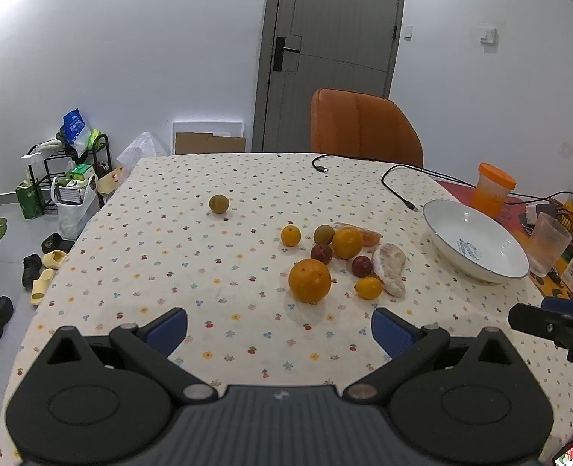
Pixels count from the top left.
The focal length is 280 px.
The depth at point <178, 45> is 1.31 meters.
The depth at point <319, 3> is 1.28 meters.
The depth at point <73, 110> is 1.34 meters.
The depth at point <275, 165> is 0.56 meters.
